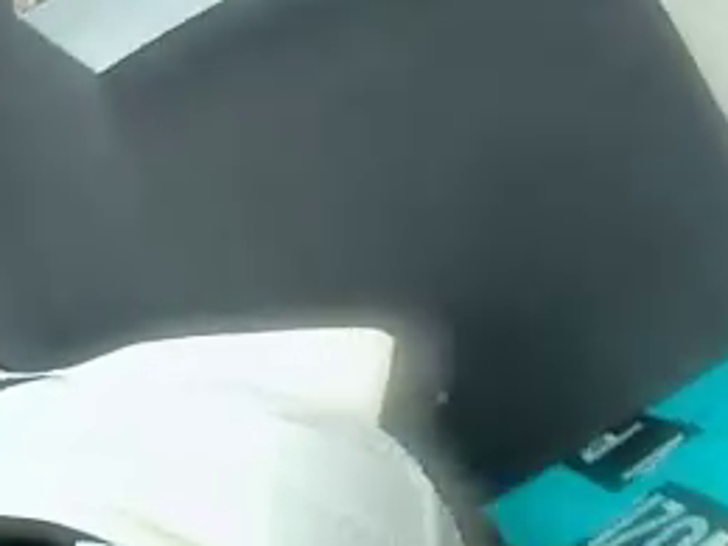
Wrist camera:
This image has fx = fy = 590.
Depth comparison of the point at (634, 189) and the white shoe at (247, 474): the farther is the point at (634, 189).
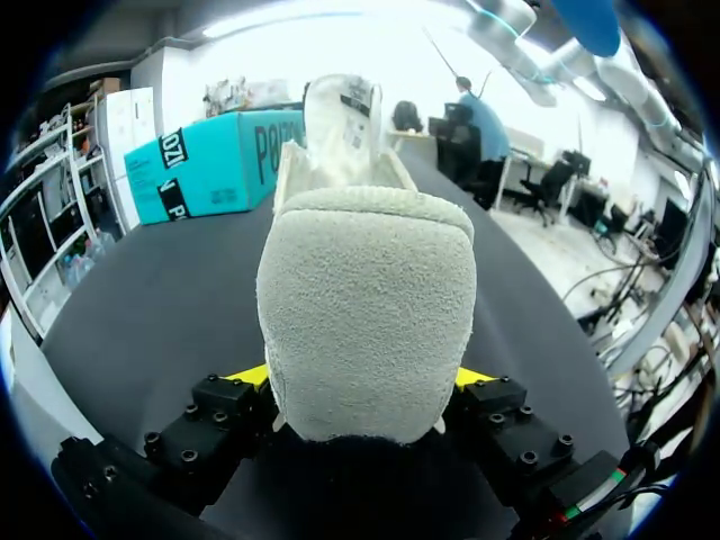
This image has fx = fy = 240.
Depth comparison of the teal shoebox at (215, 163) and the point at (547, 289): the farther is the teal shoebox at (215, 163).
